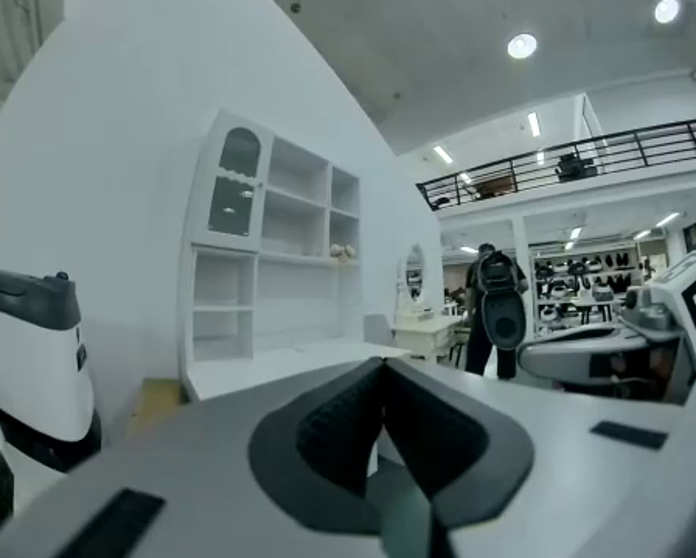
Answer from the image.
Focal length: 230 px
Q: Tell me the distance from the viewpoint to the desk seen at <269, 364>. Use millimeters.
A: approximately 1042 mm
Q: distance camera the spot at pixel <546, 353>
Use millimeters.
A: approximately 153 mm
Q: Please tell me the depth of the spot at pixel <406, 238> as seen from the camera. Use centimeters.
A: approximately 230 cm
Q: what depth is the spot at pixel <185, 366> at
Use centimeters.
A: approximately 83 cm
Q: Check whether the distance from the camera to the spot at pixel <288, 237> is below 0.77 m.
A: no
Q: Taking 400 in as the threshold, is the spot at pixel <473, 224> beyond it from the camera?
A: no
